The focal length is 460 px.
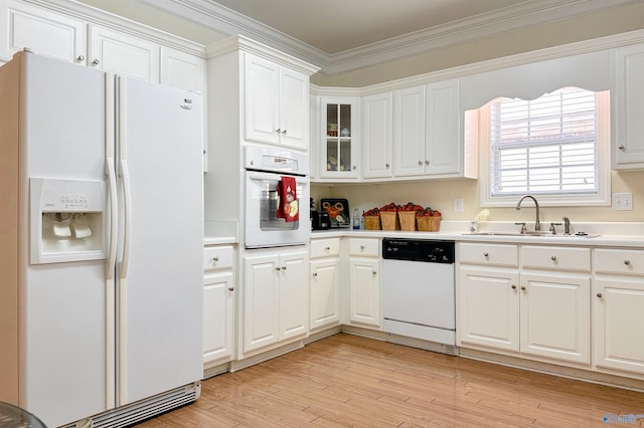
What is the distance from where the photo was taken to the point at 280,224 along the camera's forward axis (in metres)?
3.40

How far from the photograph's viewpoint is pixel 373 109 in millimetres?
4195

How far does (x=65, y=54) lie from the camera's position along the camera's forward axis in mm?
2584

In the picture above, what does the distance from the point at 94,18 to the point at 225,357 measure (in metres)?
2.21

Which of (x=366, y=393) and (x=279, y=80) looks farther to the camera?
(x=279, y=80)

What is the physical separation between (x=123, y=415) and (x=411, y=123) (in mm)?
3003

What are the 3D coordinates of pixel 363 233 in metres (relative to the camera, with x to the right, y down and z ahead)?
(0.35, 0.17, 3.89)

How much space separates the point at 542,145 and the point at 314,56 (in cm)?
237

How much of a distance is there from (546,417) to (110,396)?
2.17 metres

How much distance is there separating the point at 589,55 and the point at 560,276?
151cm

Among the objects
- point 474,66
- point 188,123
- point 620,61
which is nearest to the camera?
point 188,123

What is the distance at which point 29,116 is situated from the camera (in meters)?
1.96

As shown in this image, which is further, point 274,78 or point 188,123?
point 274,78

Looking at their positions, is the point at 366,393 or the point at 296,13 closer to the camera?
the point at 366,393

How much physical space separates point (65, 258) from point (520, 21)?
12.0 ft

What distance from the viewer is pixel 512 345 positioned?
3.12 metres

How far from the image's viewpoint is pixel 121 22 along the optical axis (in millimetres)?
2803

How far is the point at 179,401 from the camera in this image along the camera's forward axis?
2520 mm

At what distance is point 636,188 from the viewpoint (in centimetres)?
322

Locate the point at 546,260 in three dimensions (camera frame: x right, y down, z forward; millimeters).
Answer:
(1458, 303, 2998)

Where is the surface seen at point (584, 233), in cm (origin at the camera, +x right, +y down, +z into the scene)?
(189, 14, 333)

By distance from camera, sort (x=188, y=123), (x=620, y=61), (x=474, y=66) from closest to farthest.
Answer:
(x=188, y=123), (x=620, y=61), (x=474, y=66)

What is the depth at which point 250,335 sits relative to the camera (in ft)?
10.3
